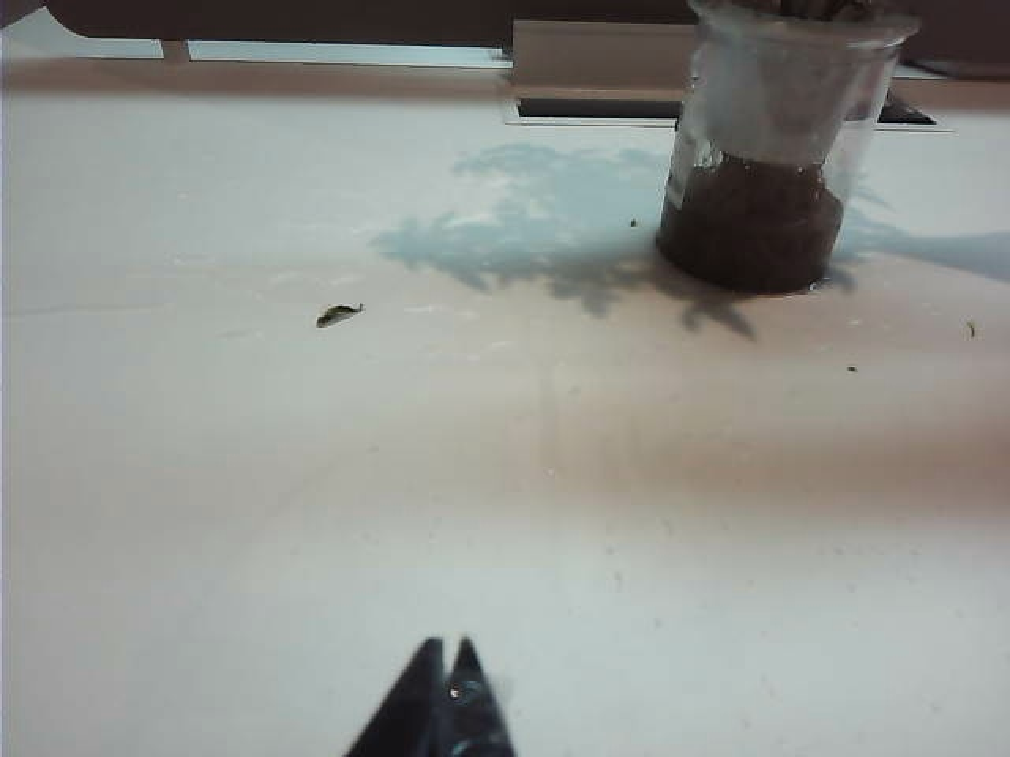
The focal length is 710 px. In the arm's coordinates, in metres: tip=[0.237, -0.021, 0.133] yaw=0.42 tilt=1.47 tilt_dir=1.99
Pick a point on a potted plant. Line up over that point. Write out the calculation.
Potted plant: at (791, 74)
Going straight down, the gripper lands: below the picture
Offset right in the picture ≈ 0.133 m
Offset up in the picture ≈ 0.305 m
Picture right, in the arm's axes = (cos(yaw), sin(yaw)) = (cos(0.42), sin(0.42)) = (0.913, 0.408)
Picture up, in the arm's axes = (-sin(yaw), cos(yaw)) = (-0.408, 0.913)
Move = offset right × picture right + offset up × picture up = 0.133 × (0.913, 0.408) + 0.305 × (-0.408, 0.913) = (-0.003, 0.333) m
Goal = tip + move = (0.237, -0.021) + (-0.003, 0.333) = (0.234, 0.312) m
Length of the move = √((-0.003)² + 0.333²) = 0.333 m
Lined up before moving (within 0.02 m)? 0.333 ≥ 0.02, so no
